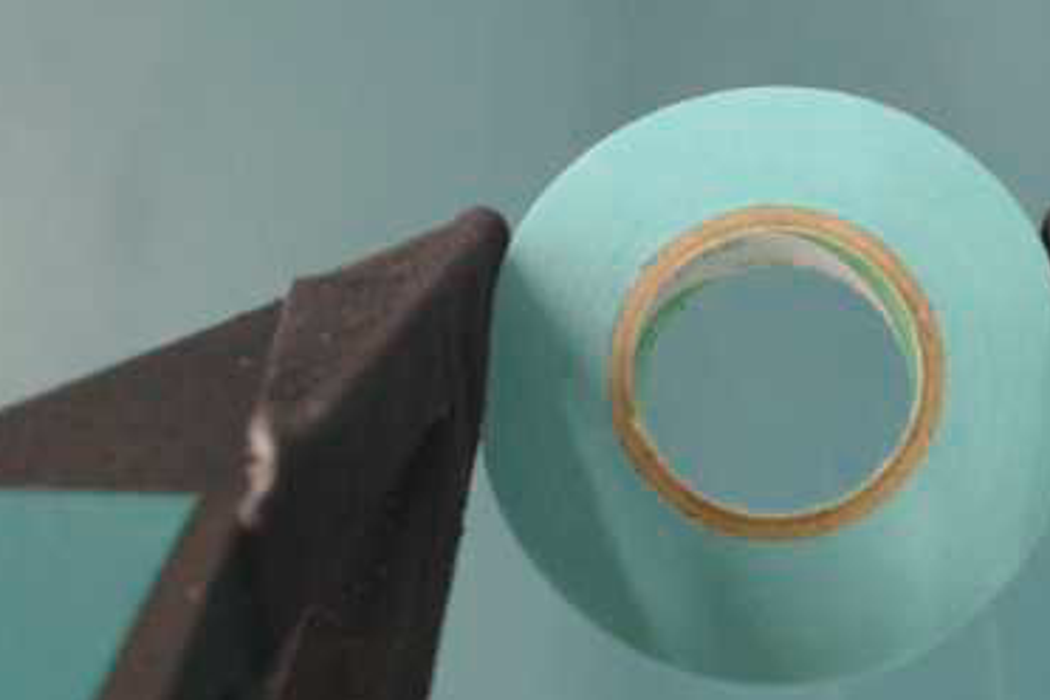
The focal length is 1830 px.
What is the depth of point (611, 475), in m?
0.158
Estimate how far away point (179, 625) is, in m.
0.084
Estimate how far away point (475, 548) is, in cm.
26.6
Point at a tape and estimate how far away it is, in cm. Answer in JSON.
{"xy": [732, 182], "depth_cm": 16.6}
